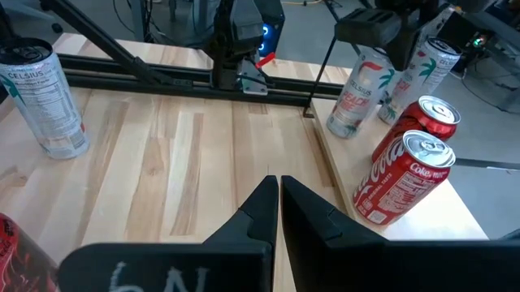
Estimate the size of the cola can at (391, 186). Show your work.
True size ≈ 12.8 cm
Opposite edges: (362, 216), (439, 140)
Apparent size = √((439 - 362)² + (216 - 140)²) = 108 px
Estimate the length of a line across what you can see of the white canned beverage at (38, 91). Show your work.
True size ≈ 15.6 cm
Opposite edges: (17, 39), (65, 158)
Apparent size = √((65 - 17)² + (158 - 39)²) = 128 px
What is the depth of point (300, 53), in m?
2.58
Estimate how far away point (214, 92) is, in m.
0.52
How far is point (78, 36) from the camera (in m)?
0.58
